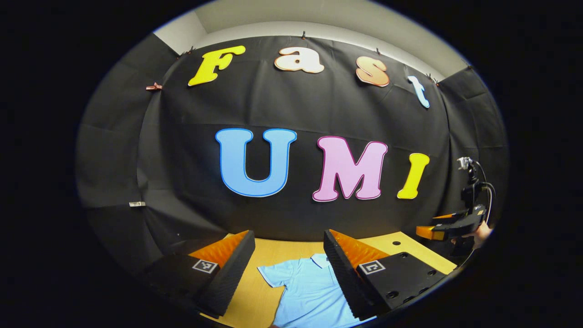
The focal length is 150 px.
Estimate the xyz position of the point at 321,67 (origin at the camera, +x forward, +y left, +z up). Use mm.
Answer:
(528, -150, 549)

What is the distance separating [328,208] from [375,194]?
0.24m

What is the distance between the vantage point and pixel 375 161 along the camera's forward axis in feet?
1.87

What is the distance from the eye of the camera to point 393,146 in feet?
1.84

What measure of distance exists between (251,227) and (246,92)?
715 mm

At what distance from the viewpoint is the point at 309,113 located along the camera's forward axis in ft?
1.79

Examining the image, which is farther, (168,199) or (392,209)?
(392,209)

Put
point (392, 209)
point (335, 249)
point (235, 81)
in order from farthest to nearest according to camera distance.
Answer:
point (392, 209) → point (235, 81) → point (335, 249)

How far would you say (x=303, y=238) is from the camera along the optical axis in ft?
2.21

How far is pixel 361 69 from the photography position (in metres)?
0.53

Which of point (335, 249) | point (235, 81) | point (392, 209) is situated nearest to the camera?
point (335, 249)

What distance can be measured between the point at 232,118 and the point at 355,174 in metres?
0.58

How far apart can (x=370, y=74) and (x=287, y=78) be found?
1.509 feet

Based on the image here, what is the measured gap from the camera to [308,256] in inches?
22.30

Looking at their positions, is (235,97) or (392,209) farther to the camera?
(392,209)

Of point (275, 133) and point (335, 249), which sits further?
point (275, 133)

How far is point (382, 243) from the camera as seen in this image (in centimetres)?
59.9

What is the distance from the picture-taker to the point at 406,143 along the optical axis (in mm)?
553

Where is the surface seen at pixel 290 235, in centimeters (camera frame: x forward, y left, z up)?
(66.5, 0.1, -38.5)

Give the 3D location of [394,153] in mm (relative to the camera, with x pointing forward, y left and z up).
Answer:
(566, -495, 80)

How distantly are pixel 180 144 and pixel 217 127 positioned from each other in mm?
228

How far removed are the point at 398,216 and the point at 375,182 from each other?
13.95 inches

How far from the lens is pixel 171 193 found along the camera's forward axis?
0.57 meters
